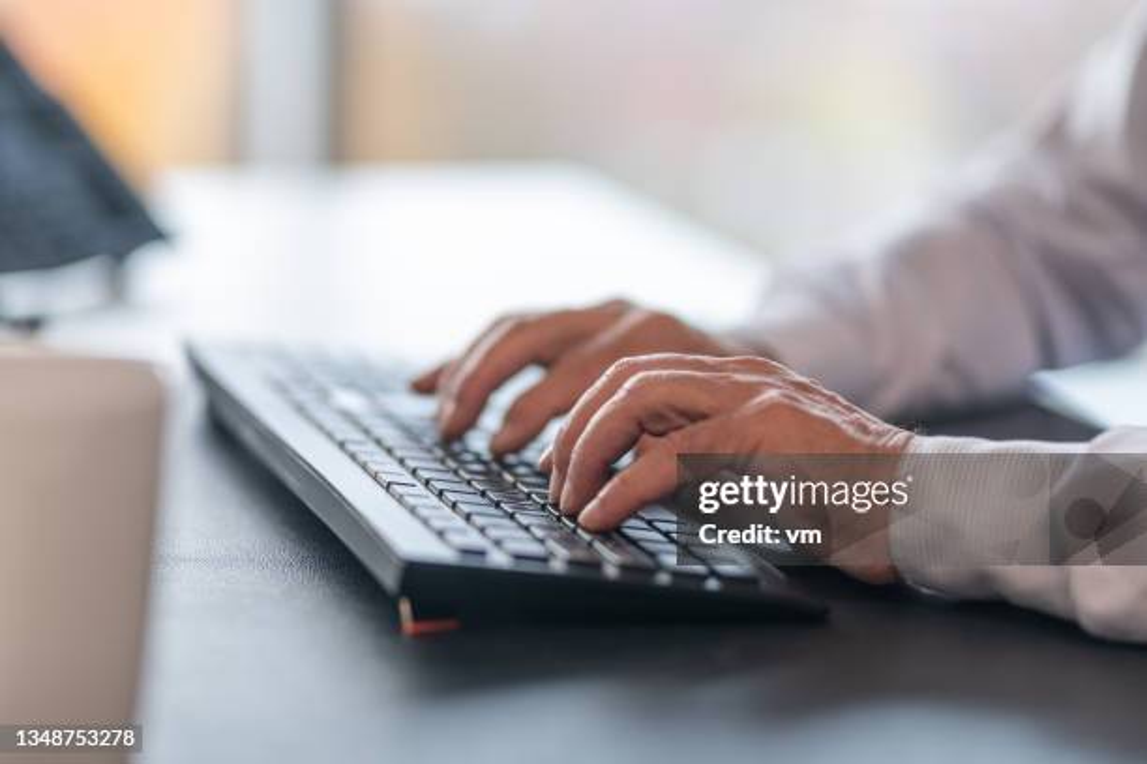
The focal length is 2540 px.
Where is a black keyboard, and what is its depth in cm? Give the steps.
Pixel: (467, 489)
Edges: (192, 354), (810, 613)
Size in the image = sqrt((810 - 192)^2 + (613 - 354)^2) = 670 px
Physical size: about 30.0 cm
Depth = focal length * physical size / size in the image = 2540 * 30.0 / 670 = 113.7 cm
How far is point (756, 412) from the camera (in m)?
1.13
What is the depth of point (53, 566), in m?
1.01
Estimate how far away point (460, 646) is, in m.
1.02
